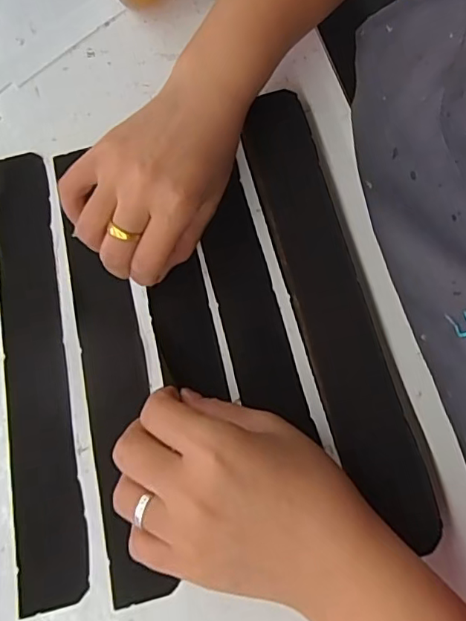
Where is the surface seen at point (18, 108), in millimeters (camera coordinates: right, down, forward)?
(-153, -148, 348)

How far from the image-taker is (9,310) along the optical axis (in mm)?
329

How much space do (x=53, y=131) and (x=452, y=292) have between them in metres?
0.276

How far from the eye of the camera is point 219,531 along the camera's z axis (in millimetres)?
245

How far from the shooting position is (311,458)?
0.850ft

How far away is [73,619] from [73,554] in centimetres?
2.8

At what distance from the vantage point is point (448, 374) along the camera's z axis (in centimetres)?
24.9

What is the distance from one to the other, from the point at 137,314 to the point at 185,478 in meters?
0.110

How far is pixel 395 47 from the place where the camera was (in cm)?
24.6

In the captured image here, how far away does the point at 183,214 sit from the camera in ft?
0.876

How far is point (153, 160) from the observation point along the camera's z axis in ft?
0.858

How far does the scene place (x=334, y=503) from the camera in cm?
24.8

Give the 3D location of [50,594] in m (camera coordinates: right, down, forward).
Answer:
(-0.093, 0.136, 0.308)

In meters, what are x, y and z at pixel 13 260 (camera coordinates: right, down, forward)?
(-0.140, -0.039, 0.334)

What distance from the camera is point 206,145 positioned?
10.54 inches
